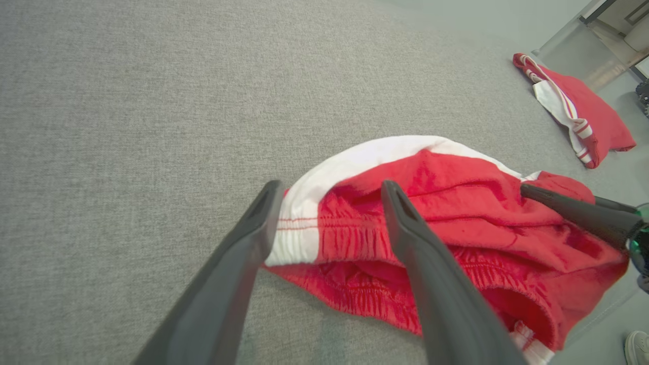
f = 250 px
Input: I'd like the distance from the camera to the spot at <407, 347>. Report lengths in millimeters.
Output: 148 mm
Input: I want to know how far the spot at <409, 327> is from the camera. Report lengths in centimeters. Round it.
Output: 13 cm
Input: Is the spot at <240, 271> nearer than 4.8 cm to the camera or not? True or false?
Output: false
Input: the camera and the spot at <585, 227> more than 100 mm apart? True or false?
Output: true
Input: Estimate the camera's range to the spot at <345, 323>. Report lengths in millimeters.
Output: 140 mm
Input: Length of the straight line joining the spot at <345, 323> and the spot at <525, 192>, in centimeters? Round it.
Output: 17 cm
